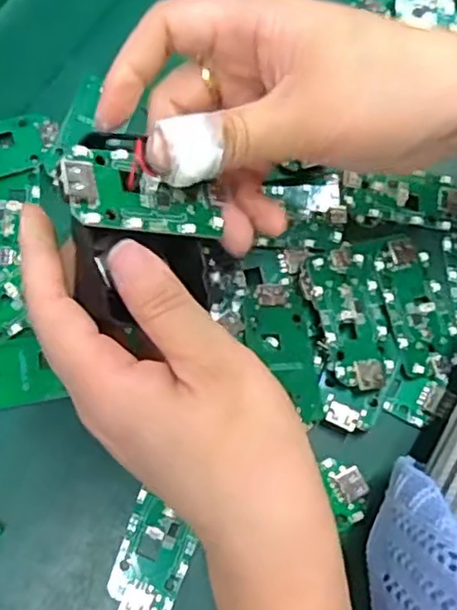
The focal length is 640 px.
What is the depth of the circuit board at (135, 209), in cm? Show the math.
Endpoints: (61, 186), (219, 202)
Real size ≈ 5.5 cm
Apparent size = sqrt((219 - 61)^2 + (202 - 186)^2) = 159 px
Distance = focal length * real size / apparent size = 640 * 5.5 / 159 = 22.1 cm
